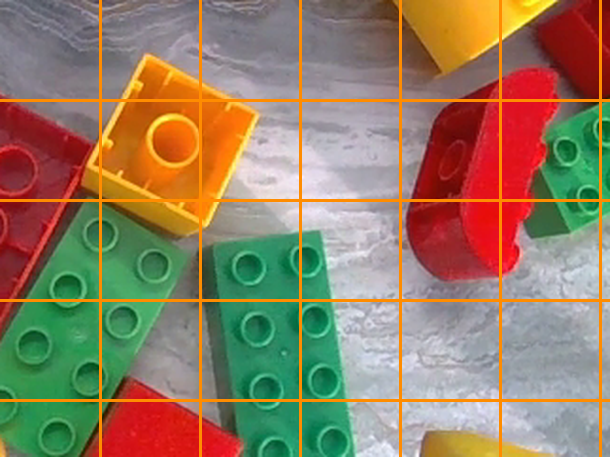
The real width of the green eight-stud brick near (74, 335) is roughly 31 millimeters.
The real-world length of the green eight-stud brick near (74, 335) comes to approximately 63 millimeters.
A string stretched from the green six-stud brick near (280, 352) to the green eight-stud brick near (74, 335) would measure 54 millimeters.
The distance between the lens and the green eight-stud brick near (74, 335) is 187 millimeters.
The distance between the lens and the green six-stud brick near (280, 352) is 197 millimeters.
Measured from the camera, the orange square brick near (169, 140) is 182 millimeters away.
